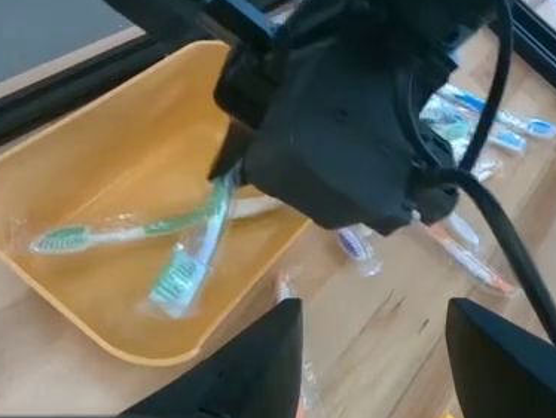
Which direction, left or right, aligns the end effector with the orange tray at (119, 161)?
left
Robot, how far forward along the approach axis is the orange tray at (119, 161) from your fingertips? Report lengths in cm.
23.4
